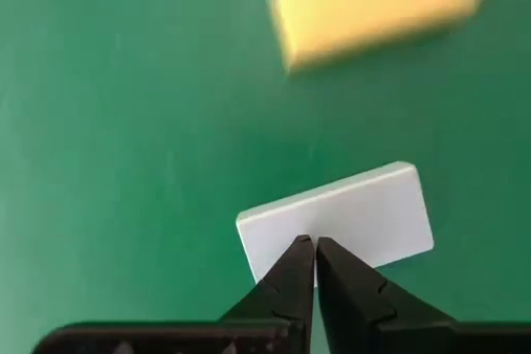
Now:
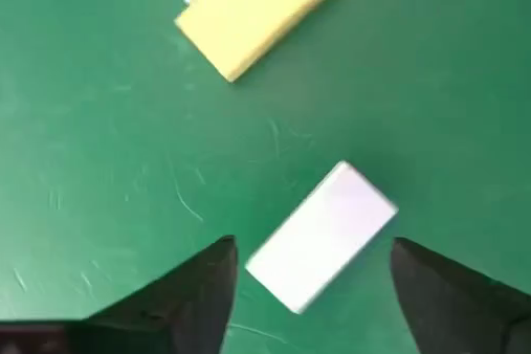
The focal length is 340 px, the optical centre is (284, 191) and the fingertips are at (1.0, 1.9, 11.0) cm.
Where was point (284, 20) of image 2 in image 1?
[387, 22]
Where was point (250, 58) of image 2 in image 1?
[332, 45]
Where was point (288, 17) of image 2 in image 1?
[394, 20]
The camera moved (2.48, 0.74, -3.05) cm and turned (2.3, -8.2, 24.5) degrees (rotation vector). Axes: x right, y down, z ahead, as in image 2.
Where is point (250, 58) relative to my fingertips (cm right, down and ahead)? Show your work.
Same point in image 1: (332, 45)
Lens distortion: small
With the camera's turn undone = (332, 45) rotated by (-2.3, 8.2, -24.5) degrees = (317, 41)
Shift in x = 317 - 250 = 67 px
Pixels from centre = 317 - 284 = 33 px
Depth = (focal length · move right - pixels from centre · move ahead) / shift = (340 · 2.48 - 33 · (-3.05)) / 67 = (843.2 - (-100.65)) / 67 = 943.85 / 67 = 14.1 cm
Right of the camera = (x - centre x) · depth / focal length = (250 - 284) · 14.1 / 340 = -1.4 cm
Down from the camera = (y - centre y) · depth / focal length = (58 - 191) · 14.1 / 340 = -5.5 cm
From the fingertips = (right, down, depth) - fingertips = (-1.4, -5.5, 14.1) - (1.0, 1.9, 11.0) = (-2.4, -7.4, 3.1) cm
Is that point where the fingertips would close? no
